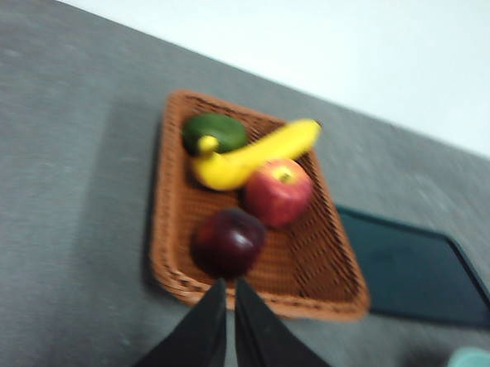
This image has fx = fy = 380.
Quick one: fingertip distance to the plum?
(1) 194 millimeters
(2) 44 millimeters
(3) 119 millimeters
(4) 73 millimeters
1
